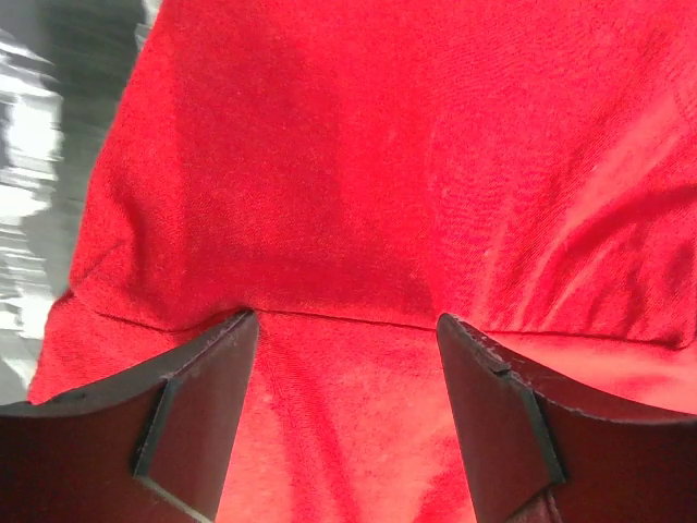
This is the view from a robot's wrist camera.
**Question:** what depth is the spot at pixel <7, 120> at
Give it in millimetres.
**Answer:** Around 117 mm.

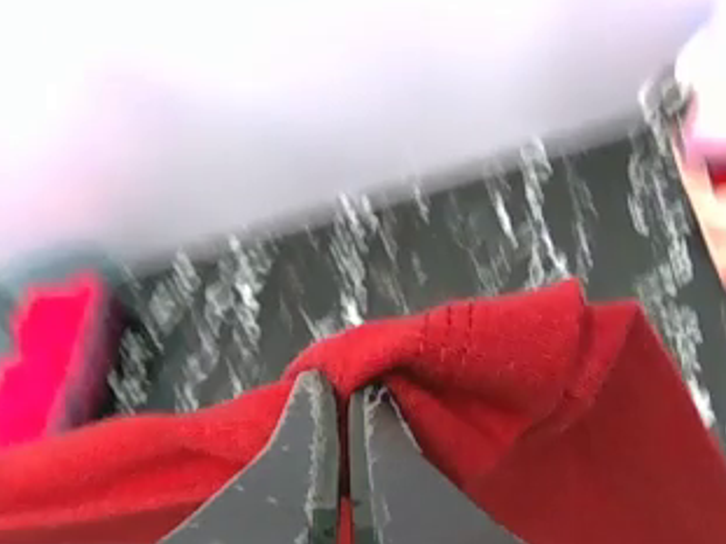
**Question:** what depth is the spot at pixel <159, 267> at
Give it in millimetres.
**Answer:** Around 1174 mm.

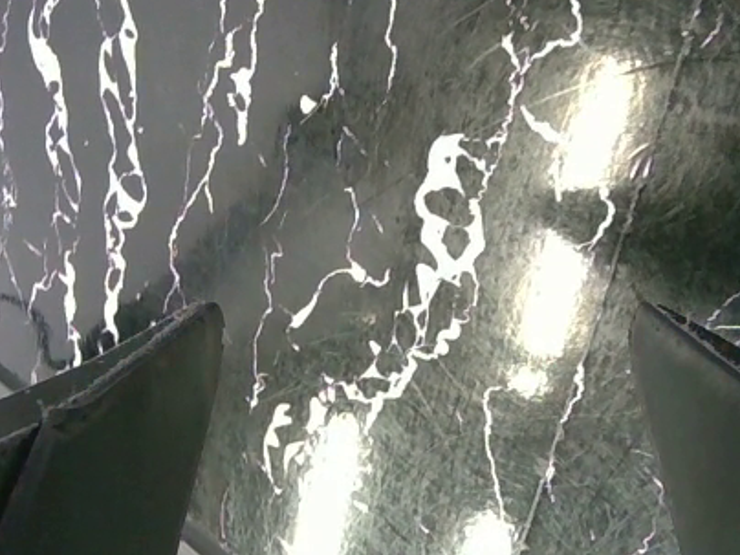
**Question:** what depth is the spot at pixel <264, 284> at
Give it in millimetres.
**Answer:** Around 268 mm.

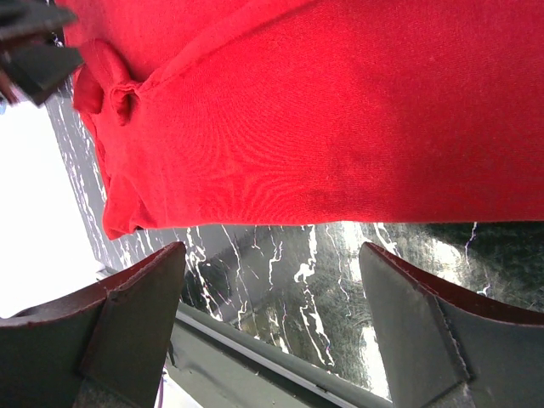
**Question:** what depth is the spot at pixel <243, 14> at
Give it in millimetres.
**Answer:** Around 191 mm.

